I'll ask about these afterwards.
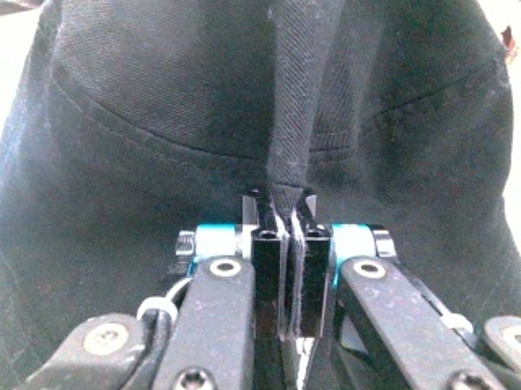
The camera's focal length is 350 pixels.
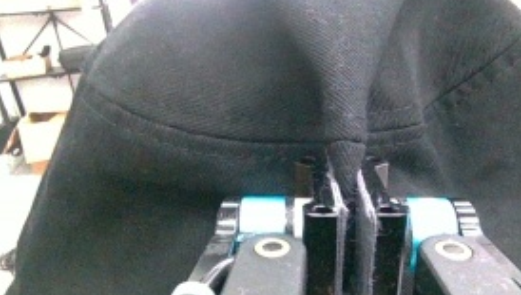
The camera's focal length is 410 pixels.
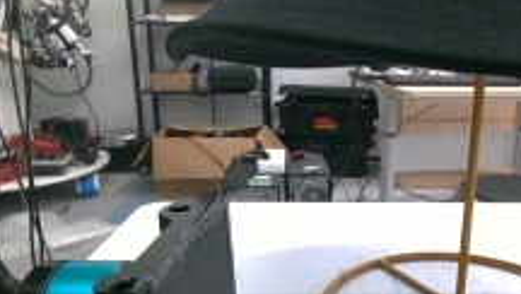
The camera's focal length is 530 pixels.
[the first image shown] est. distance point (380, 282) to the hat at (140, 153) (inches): 3
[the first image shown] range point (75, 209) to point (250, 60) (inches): 3
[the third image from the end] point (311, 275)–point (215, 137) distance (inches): 2
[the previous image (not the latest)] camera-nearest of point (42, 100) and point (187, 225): point (187, 225)
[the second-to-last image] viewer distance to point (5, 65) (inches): 104
